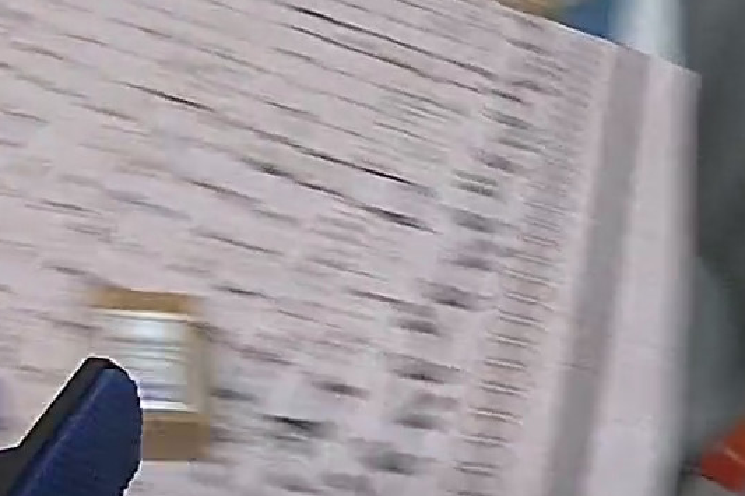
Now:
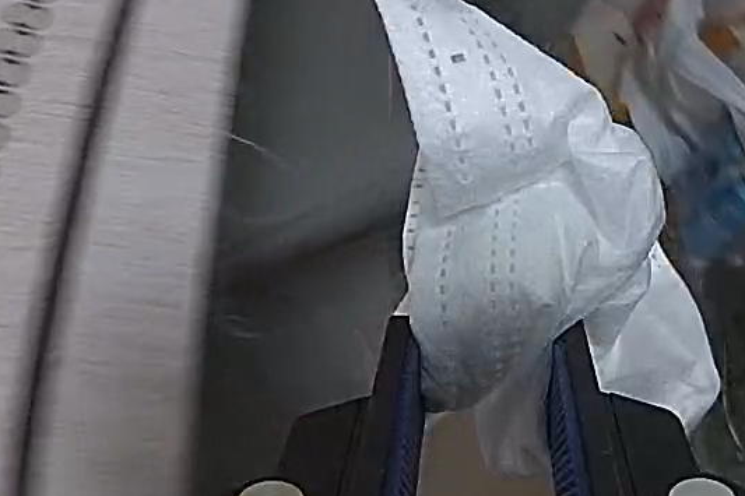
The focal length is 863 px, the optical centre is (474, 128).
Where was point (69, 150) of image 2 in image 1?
[568, 399]
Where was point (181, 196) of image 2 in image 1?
[647, 446]
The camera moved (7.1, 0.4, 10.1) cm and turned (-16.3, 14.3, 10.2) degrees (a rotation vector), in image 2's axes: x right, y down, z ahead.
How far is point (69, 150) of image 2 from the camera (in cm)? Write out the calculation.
Match in image 1: (568, 399)
Lens distortion: too large to triangulate
Depth by eye: about 20.4 cm
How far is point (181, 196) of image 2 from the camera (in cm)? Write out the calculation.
Match in image 1: (647, 446)
Lens distortion: too large to triangulate
Depth by eye: about 20.7 cm
